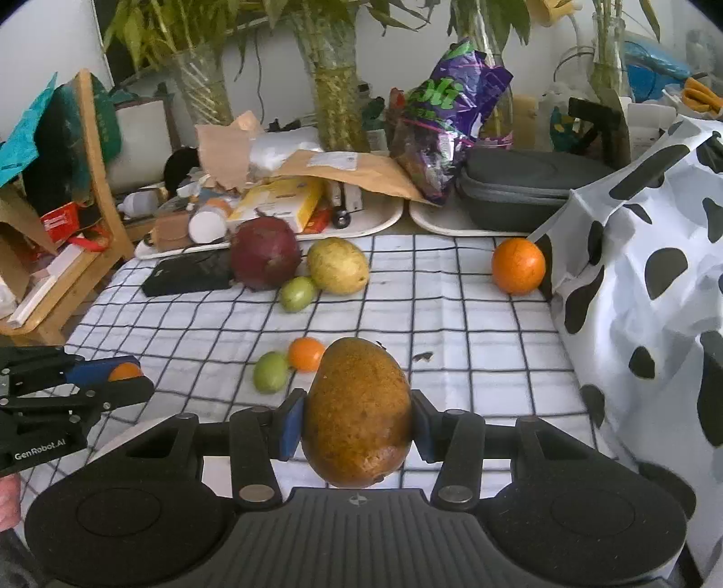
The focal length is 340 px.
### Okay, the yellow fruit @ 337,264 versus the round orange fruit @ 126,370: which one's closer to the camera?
The round orange fruit is closest.

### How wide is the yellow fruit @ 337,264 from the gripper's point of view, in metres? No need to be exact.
About 0.05 m, judging by the image.

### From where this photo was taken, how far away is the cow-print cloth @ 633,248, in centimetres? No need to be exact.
Roughly 20 cm.

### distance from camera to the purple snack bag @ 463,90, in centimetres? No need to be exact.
About 33 cm.

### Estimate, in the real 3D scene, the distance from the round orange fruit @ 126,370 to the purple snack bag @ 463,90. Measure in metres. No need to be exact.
Looks like 0.44 m.

